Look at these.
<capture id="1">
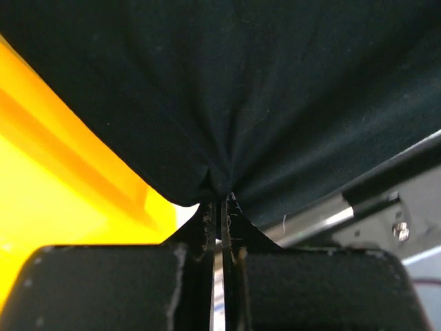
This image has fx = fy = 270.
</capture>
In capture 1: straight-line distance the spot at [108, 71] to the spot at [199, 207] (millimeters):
107
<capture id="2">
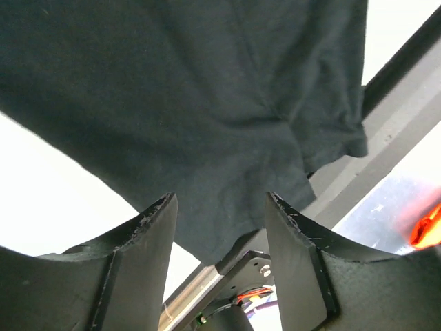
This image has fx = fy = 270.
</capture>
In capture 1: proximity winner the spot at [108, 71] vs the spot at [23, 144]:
spot at [23, 144]
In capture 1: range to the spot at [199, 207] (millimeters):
118
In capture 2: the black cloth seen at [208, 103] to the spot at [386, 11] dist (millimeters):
149
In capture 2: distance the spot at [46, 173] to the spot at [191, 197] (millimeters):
96
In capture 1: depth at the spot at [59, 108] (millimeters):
152
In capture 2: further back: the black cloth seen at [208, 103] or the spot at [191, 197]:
spot at [191, 197]
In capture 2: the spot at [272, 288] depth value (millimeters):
362
